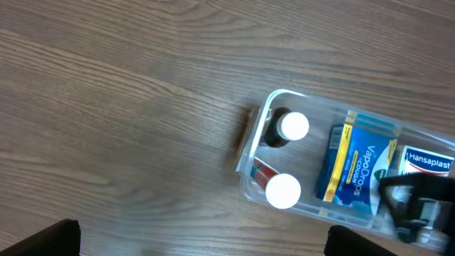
Q: The white cap at 283,190 sits on which side of the fingers, left or right? Return JSON.
A: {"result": "right"}
Q: How far is the white cap at 283,190 from where the picture was taken, in inches? Return JSON.
A: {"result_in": 9.7}
